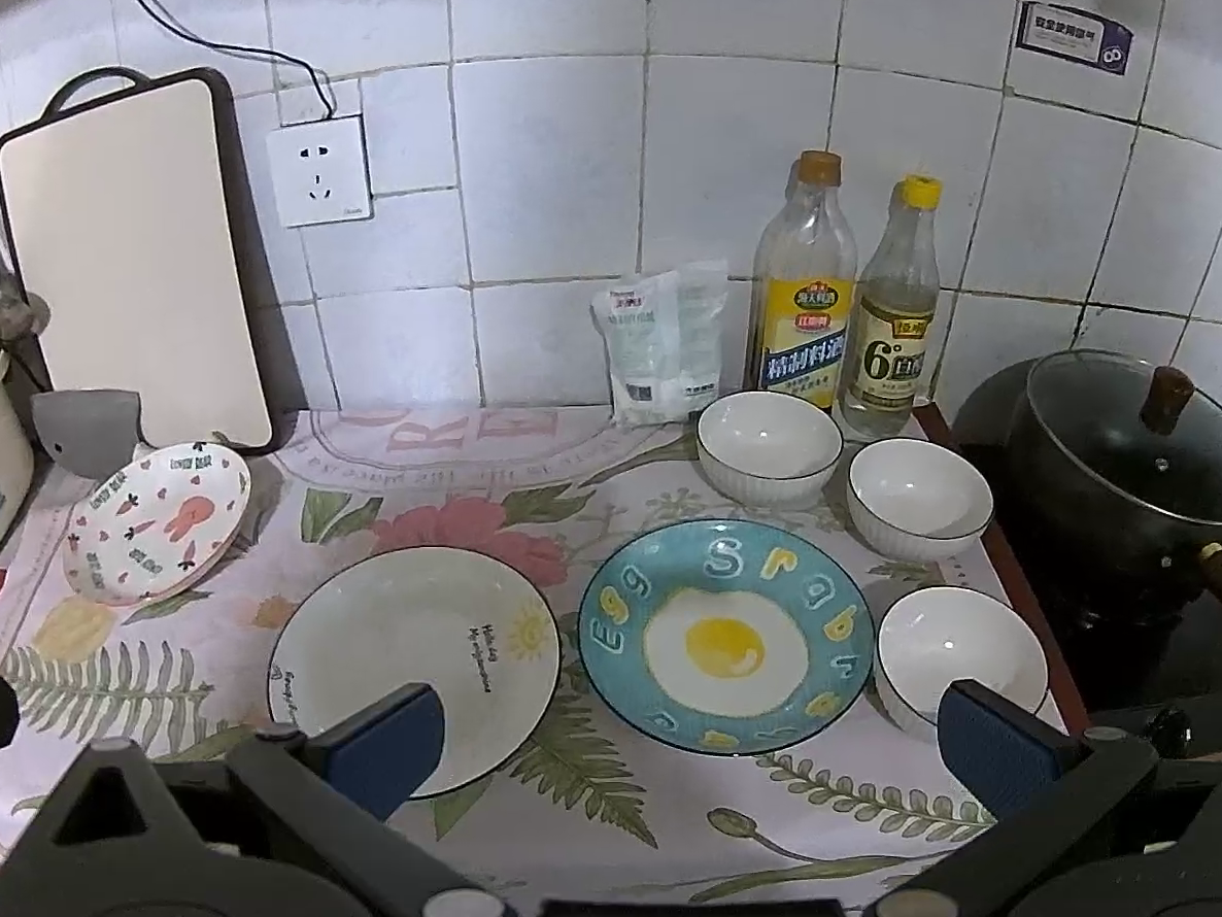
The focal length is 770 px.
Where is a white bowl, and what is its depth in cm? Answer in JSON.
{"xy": [772, 447], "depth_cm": 66.9}
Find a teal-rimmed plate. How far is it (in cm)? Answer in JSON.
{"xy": [726, 638], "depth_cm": 54.0}
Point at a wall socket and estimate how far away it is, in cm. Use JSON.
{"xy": [319, 168], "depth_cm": 54.5}
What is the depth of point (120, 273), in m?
0.538
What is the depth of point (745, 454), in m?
0.668
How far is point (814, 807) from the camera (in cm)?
45.2
